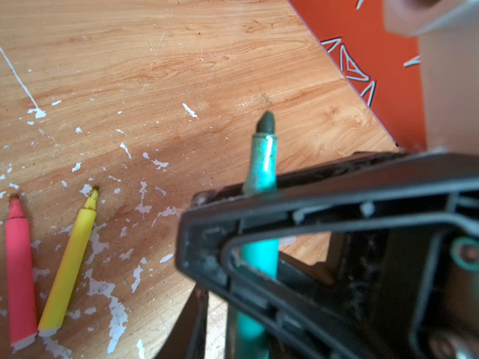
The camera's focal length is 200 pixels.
| TCP vertical move in camera frame for the yellow pen near (x=59, y=297) | down |
| claw tip to the pink pen near (x=19, y=259) distance (centimeters) | 20.0 |
| sideways alignment to the yellow pen near (x=59, y=297) (centimeters; use signs: + is right) | -14.7 |
